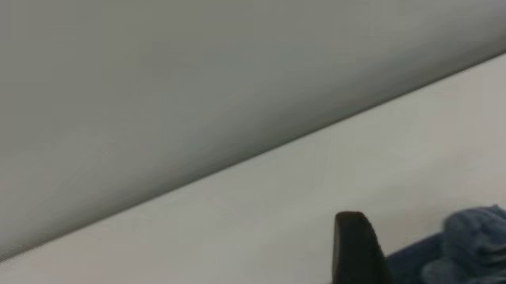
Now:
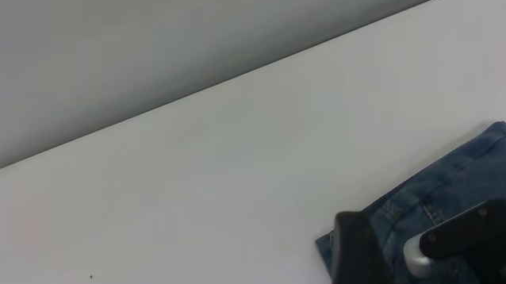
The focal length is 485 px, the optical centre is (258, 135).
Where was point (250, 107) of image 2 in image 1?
[250, 196]
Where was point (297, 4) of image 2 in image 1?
[295, 97]
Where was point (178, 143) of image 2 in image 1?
[179, 234]
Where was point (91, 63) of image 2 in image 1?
[97, 156]
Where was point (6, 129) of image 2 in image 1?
[10, 220]
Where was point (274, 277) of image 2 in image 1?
out of view
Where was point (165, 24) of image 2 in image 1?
[170, 118]
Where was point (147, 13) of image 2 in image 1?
[153, 108]
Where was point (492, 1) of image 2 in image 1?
[479, 94]
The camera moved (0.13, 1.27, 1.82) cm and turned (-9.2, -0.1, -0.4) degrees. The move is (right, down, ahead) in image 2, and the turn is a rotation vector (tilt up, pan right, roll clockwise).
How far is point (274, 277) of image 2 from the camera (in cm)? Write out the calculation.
In image 1: out of view, so can't triangulate
Depth by eye ≈ 44.6 cm
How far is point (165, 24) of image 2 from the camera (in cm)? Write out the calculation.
In image 1: (170, 118)
Lens distortion: small
With the camera's turn undone = (170, 118) rotated by (9.2, 0.1, 0.4) degrees = (170, 38)
Shift in y = 38 - 24 = 14 px
Pixels from centre = 38 - 135 = -97 px
Depth = (focal length * move down - pixels from centre * move ahead) / shift = (485 * 1.27 - (-97) * 1.82) / 14 = (615.95 - (-176.54)) / 14 = 792.49 / 14 = 56.6 cm
